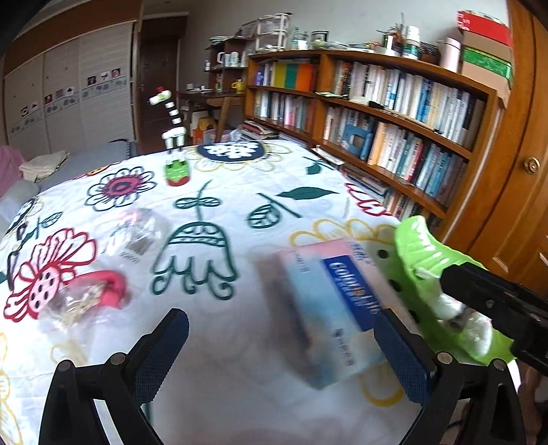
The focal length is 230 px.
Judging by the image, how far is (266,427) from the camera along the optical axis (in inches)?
4.56

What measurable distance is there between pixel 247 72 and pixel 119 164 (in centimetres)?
146.4

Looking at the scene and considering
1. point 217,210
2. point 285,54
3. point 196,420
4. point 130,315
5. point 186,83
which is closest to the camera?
point 196,420

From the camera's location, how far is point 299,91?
113.5 centimetres

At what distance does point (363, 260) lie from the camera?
0.197 metres

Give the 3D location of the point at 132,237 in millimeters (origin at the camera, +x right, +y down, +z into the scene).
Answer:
(-182, 15, 250)

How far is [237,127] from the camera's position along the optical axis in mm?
1808

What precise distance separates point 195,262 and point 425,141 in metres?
0.917

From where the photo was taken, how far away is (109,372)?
0.164 ft

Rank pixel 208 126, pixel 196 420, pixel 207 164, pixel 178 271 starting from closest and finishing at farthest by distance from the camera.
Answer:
1. pixel 196 420
2. pixel 178 271
3. pixel 207 164
4. pixel 208 126

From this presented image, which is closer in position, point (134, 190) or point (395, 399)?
point (395, 399)

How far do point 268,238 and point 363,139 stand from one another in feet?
2.946

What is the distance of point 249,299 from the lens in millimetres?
209

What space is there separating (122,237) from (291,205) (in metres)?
0.247

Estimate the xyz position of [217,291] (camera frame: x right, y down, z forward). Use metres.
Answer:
(-0.056, 0.067, 0.211)

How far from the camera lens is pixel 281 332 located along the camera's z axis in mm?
184

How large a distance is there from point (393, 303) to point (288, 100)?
4.772ft

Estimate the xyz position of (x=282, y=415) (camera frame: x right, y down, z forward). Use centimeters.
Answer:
(0.5, 14.4, 12.5)

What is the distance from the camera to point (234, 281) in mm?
223

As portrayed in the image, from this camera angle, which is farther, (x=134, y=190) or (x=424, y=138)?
(x=424, y=138)

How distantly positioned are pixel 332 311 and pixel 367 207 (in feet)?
0.858

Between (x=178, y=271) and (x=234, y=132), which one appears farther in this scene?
(x=234, y=132)

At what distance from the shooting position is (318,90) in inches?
39.49
